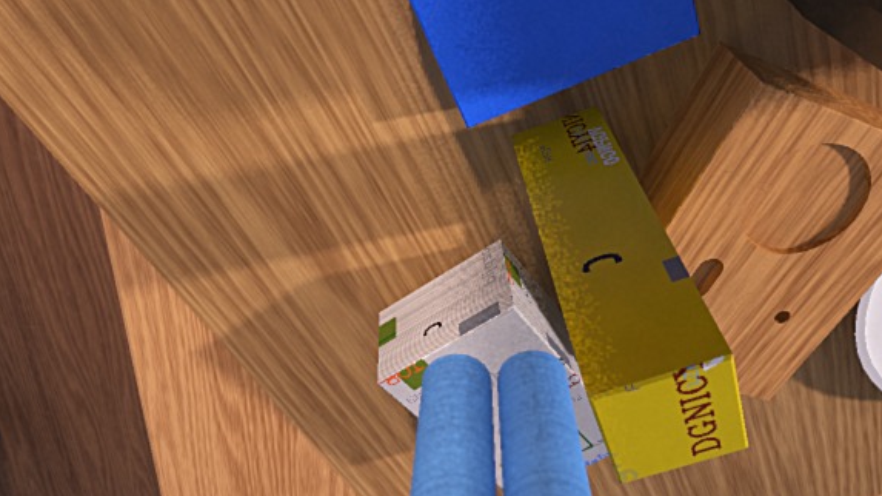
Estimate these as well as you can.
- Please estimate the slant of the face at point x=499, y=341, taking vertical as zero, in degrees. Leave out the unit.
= 90
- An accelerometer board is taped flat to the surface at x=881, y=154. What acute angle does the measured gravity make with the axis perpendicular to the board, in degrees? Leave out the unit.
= 0
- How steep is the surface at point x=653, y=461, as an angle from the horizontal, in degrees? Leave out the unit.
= 0
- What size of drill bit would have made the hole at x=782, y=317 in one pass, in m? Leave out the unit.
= 0.006
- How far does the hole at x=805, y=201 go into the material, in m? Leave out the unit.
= 0.003
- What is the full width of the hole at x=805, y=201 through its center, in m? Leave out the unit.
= 0.045
